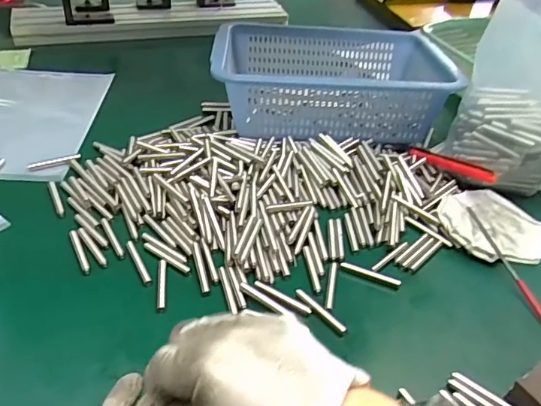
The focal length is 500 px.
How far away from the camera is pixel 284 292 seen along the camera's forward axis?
1.495 feet

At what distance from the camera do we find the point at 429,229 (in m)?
0.541

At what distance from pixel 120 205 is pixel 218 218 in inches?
4.28

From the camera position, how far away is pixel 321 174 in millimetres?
591

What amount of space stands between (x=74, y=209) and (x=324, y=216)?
26.9cm

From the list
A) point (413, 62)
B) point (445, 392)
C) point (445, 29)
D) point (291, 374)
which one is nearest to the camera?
point (291, 374)

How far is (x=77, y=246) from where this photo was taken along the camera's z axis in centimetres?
48.8

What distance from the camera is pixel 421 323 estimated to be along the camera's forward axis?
446 millimetres

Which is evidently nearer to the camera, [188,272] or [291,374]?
[291,374]

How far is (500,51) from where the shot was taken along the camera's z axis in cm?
56.5

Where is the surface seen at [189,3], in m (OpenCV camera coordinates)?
(-0.161, -0.398, 0.996)

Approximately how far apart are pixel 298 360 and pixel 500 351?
9.96 inches

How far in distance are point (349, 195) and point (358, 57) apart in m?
0.315

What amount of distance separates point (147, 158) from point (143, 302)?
0.208m

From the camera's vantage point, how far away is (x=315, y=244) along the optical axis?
508 mm

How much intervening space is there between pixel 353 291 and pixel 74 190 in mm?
322

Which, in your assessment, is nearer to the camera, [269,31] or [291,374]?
[291,374]

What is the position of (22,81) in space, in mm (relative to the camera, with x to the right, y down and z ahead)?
(-373, -182, 751)

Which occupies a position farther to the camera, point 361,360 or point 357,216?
point 357,216

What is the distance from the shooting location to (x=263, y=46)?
773 millimetres

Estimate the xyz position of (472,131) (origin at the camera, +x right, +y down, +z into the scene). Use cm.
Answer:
(24.0, -8.5, 58.9)

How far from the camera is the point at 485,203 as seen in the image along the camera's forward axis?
22.91 inches

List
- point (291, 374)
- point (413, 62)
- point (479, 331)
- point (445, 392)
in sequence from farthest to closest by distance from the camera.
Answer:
1. point (413, 62)
2. point (479, 331)
3. point (445, 392)
4. point (291, 374)
